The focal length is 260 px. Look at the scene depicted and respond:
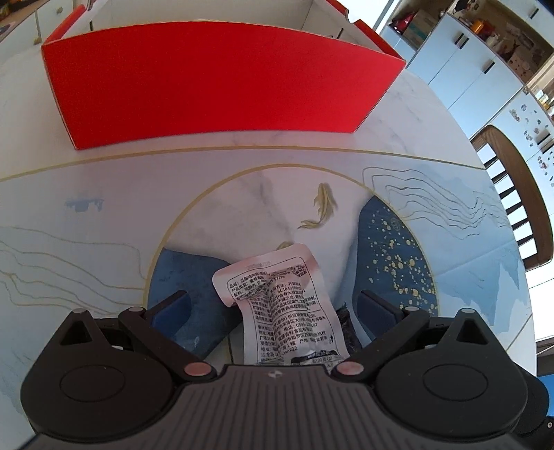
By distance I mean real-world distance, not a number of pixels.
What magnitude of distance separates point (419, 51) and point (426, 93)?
217.9cm

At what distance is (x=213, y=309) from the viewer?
157 mm

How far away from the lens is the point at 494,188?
0.36 metres

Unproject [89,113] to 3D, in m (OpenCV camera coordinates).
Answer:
(-0.136, -0.086, 0.140)

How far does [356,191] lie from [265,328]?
155 mm

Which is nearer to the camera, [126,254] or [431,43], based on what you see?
[126,254]

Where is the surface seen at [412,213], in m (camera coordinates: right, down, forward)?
(0.145, -0.018, 0.244)

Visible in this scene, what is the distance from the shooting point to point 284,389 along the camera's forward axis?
5.2 cm

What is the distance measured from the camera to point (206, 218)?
0.591ft

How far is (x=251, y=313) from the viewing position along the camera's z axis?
0.450ft

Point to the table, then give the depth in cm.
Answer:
[104,215], 15.8 cm

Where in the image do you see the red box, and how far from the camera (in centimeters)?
(215, 80), 15.6 centimeters

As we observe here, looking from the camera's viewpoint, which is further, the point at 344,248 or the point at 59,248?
the point at 344,248

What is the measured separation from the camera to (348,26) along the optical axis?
21.3cm

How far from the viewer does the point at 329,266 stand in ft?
0.63

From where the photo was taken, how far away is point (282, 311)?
13.9 cm

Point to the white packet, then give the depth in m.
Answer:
(277, 305), 0.143 m

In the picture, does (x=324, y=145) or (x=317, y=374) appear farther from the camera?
(x=324, y=145)

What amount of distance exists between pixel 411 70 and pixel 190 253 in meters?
2.71

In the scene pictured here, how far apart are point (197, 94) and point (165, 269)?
0.412 ft
